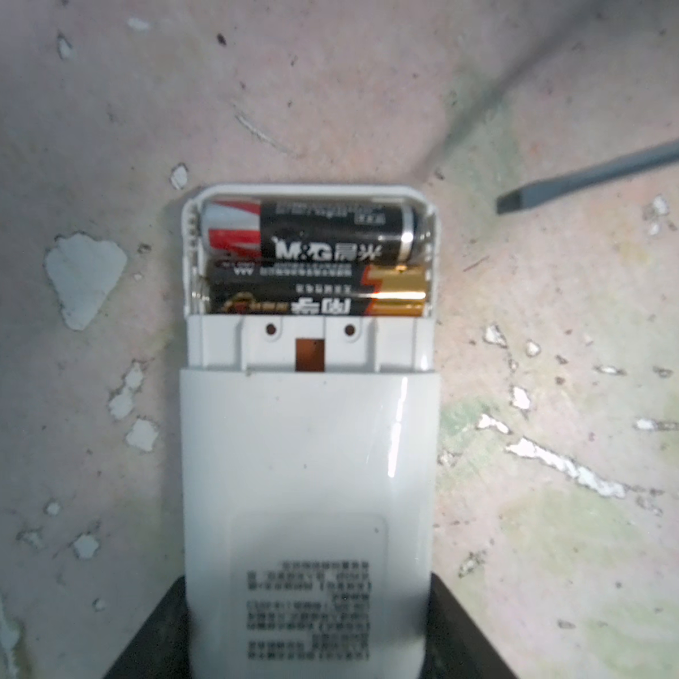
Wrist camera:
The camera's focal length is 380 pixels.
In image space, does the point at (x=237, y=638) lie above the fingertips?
no
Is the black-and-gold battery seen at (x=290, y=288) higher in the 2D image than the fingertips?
yes
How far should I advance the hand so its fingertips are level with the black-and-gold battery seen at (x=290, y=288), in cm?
2.4
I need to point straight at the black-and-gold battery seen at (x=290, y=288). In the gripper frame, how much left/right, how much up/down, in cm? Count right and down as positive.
-0.2, -6.4
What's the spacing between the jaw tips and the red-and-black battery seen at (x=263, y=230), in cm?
8.1
